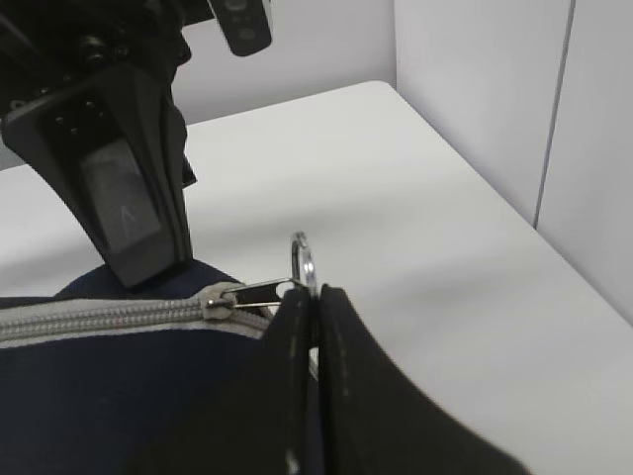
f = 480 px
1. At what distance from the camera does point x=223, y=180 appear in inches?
24.7
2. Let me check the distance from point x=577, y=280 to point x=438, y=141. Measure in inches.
10.5
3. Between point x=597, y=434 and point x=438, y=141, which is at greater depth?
point x=438, y=141
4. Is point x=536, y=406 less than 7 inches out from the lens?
No
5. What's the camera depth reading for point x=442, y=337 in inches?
15.0
